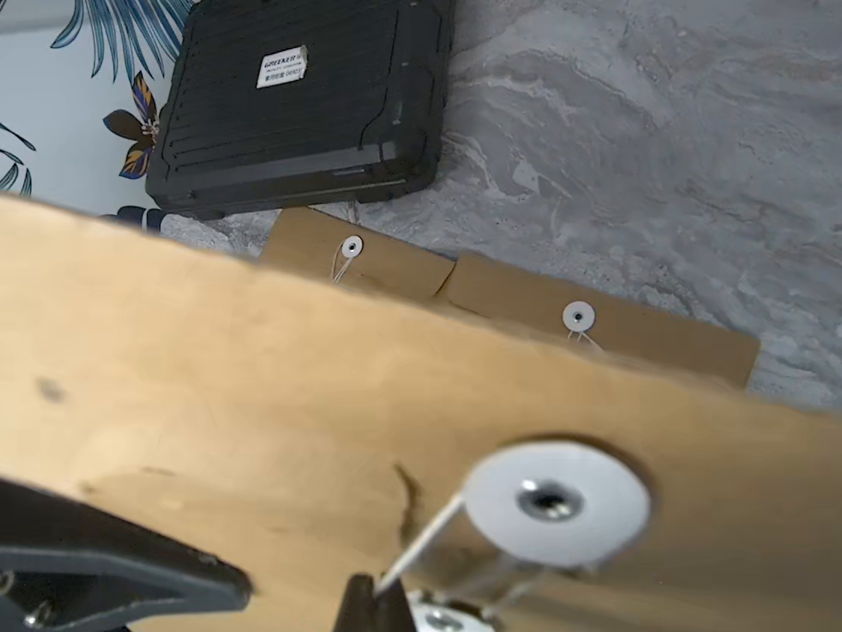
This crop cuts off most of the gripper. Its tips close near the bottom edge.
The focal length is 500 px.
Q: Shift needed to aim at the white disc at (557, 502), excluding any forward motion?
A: 2.4 centimetres to the right, then 3.6 centimetres up
